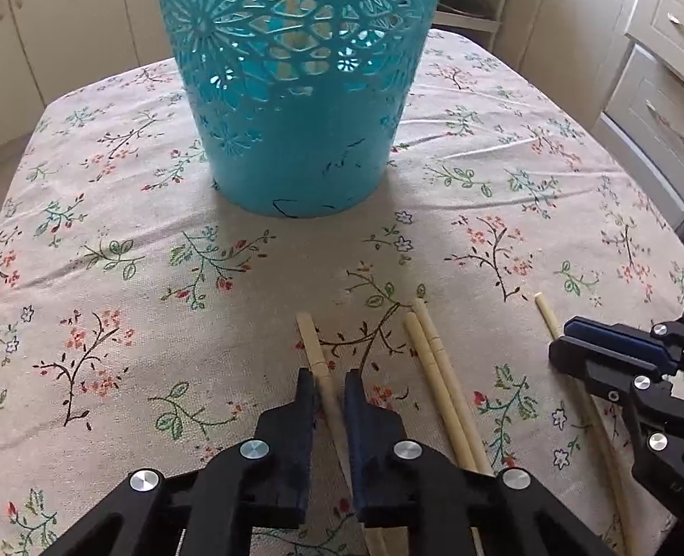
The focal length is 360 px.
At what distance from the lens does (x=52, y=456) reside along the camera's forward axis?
0.308ft

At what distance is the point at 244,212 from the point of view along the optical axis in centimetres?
17.5

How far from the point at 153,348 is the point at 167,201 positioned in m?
0.087

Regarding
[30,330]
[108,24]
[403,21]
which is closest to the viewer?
[403,21]

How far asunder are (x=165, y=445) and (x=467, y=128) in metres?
0.270

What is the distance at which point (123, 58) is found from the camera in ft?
2.642

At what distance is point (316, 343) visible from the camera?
13.9cm

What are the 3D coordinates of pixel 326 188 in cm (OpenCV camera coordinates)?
(-0.7, -4.1, 16.1)

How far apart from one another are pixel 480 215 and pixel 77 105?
34.9 centimetres

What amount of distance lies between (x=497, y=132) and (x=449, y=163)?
2.87 inches

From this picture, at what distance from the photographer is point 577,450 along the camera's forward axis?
0.385 feet

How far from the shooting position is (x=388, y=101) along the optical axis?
0.443 feet

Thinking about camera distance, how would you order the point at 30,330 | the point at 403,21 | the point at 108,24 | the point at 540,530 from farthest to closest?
the point at 108,24
the point at 30,330
the point at 403,21
the point at 540,530

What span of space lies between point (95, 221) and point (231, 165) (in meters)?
0.090

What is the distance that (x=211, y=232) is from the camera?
0.166 m

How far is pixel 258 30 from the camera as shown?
9.1cm

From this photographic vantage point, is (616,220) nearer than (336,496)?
No

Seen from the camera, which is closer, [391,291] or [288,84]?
[288,84]

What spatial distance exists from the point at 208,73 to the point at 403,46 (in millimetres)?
74

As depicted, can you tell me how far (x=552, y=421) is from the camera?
12.5 cm

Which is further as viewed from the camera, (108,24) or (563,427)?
(108,24)

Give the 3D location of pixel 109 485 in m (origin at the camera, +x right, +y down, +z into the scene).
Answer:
(-0.085, 0.076, 0.094)

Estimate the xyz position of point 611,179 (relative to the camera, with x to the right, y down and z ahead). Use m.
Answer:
(0.232, -0.087, 0.234)
